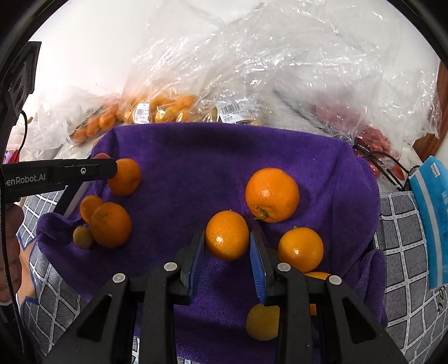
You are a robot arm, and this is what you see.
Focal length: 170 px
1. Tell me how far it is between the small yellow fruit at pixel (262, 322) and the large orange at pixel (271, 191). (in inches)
3.5 in
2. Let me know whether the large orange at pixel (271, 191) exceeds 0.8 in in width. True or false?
True
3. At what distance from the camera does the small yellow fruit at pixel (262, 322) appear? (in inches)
3.1 in
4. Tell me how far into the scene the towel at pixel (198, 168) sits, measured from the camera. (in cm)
18.5 cm
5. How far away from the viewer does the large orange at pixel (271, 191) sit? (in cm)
11.9 cm
